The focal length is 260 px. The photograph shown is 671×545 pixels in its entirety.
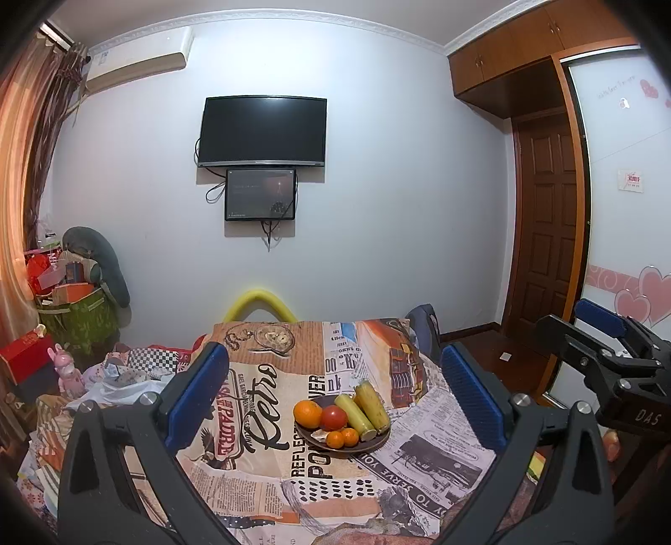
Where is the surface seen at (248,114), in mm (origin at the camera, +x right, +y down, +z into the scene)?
(-497, -881, 1203)

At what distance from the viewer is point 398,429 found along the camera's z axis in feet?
1.480

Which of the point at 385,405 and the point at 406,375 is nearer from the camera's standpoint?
the point at 385,405

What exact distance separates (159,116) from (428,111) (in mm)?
1836

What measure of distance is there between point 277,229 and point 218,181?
459mm

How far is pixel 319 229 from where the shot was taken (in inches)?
59.98

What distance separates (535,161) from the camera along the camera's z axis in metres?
1.543

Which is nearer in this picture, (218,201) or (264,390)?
(264,390)

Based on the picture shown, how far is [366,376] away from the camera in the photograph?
64.1cm

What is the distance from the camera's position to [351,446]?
15.38 inches

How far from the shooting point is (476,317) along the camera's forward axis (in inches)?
81.22

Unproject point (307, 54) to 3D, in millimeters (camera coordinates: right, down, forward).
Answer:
(-191, -1425, 1250)

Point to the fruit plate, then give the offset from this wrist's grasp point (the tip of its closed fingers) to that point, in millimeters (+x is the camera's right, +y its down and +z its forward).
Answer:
(319,442), offset (-31, 278, 261)

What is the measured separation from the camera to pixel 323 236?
153.9cm

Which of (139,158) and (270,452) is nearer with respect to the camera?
(270,452)

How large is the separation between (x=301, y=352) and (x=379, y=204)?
3.778 ft

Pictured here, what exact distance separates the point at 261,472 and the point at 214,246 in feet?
4.231

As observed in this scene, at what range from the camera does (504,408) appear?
0.206 feet
